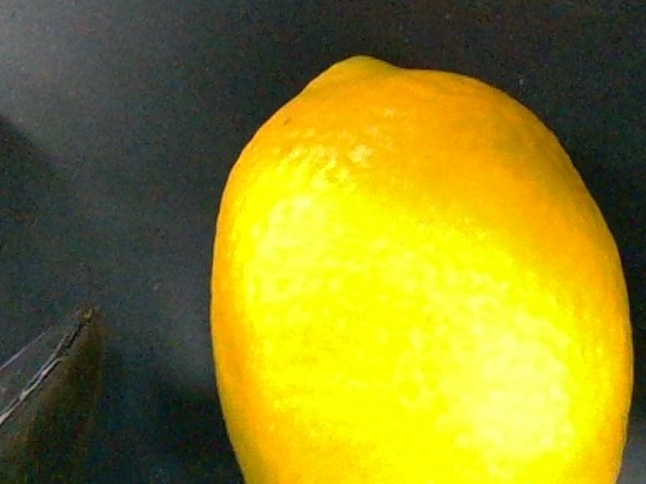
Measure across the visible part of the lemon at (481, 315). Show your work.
Real span ~ 5.9 cm
Endpoints: (210, 315), (628, 315)
Span in the image = 628 - 210 = 418 px
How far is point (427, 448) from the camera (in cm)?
7.9
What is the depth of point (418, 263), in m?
0.083
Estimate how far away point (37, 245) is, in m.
0.143
